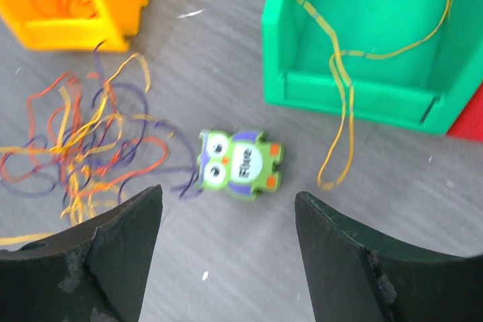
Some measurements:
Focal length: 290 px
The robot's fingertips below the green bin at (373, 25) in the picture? yes
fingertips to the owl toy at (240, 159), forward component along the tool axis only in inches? around 2.7 inches
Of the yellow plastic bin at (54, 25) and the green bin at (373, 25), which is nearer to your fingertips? the green bin
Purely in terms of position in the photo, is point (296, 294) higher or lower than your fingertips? lower
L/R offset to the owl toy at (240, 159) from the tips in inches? right 0.3 inches
